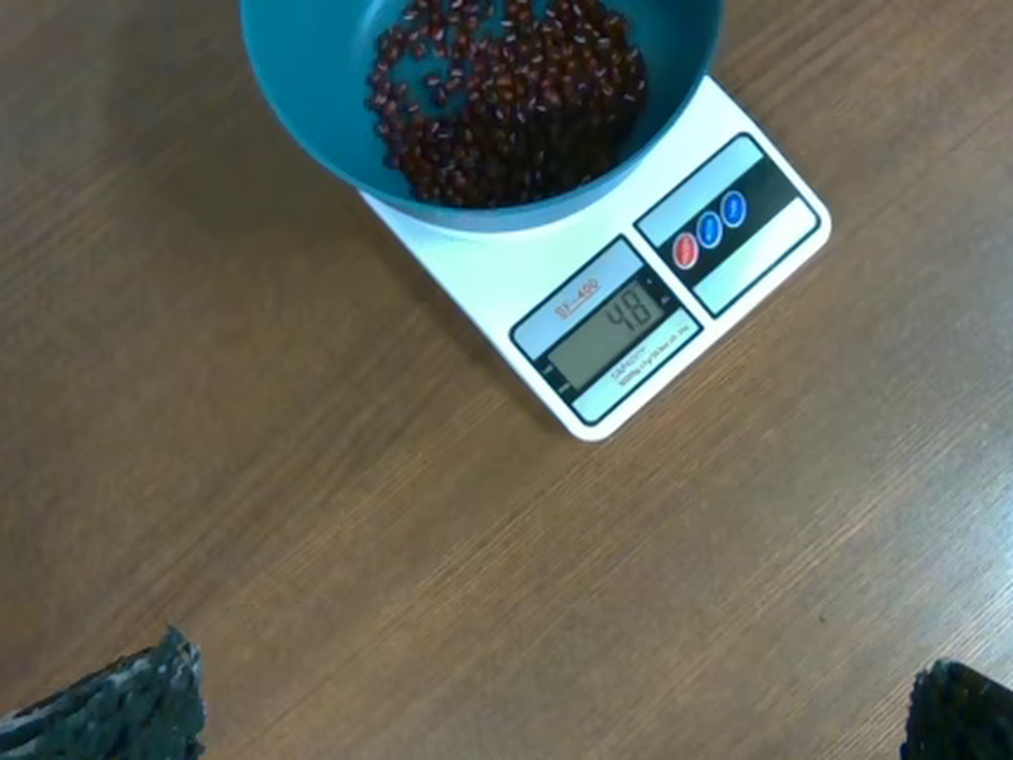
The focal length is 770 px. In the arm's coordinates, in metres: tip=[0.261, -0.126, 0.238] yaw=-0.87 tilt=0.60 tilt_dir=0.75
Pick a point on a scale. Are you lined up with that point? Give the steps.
Scale: at (605, 293)
Spot straight below the gripper: (581, 580)
Gap right in the image ≈ 0.009 m
Gap up in the image ≈ 0.124 m
Image right, in the arm's axes = (cos(yaw), sin(yaw)) = (cos(-0.87), sin(-0.87)) = (0.645, -0.764)
Image up, in the arm's axes = (-sin(yaw), cos(yaw)) = (0.764, 0.645)
Move = gap right · image right + gap up · image up = 0.009 · (0.645, -0.764) + 0.124 · (0.764, 0.645) = (0.101, 0.073) m
Target = tip + move = (0.261, -0.126) + (0.101, 0.073) = (0.362, -0.053) m
Length of the move = √(0.101² + 0.073²) = 0.125 m
Lined up (within 0.02 m)? 0.125 ≥ 0.02, so no
